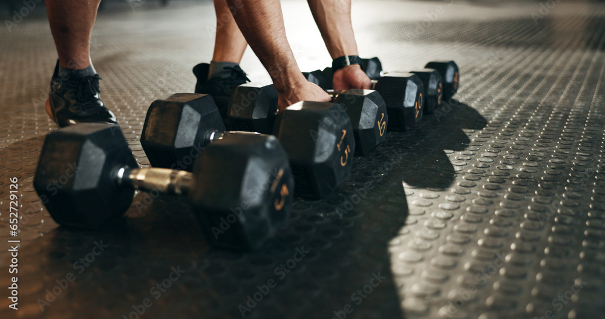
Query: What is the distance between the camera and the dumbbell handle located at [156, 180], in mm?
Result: 730
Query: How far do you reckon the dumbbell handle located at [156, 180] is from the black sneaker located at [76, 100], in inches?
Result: 20.9
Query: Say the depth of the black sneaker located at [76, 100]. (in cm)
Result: 116.2
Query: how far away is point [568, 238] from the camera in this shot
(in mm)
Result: 720
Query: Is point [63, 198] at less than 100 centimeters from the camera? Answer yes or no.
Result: Yes.
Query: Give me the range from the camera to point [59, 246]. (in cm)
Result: 73.1
